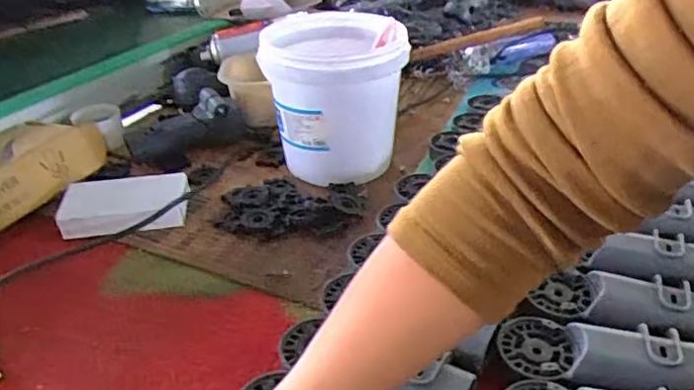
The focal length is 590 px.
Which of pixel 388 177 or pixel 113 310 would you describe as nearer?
pixel 113 310

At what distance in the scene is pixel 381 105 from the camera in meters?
0.70

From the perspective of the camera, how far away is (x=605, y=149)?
0.23 metres

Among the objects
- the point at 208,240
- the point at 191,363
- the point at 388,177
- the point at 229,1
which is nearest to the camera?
the point at 191,363

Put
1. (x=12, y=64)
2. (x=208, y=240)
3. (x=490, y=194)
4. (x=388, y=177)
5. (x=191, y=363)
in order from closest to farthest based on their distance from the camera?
(x=490, y=194)
(x=191, y=363)
(x=208, y=240)
(x=388, y=177)
(x=12, y=64)

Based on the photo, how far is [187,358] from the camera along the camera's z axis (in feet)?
1.74

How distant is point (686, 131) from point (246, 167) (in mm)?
624

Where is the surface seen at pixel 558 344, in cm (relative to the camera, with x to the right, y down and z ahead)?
(17.7, 12.5, 48.6)

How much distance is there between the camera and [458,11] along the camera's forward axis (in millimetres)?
1322

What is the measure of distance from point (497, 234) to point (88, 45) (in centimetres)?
101.6

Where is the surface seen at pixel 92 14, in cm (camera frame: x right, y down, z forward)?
(-47.5, -33.7, 110.9)

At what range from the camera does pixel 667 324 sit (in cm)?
48.7

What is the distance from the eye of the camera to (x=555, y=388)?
44.5 cm

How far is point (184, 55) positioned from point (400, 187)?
19.99 inches

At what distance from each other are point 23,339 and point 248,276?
0.691 ft

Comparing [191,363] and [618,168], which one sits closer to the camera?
[618,168]

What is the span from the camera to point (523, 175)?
0.876 feet

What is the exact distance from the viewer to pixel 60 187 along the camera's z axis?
71.5cm

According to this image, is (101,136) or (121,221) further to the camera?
(101,136)

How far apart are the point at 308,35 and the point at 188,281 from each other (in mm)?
360

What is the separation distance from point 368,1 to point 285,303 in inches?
36.42

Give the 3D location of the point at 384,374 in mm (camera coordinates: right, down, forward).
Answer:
(19, 91, 298)

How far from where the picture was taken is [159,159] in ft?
2.70
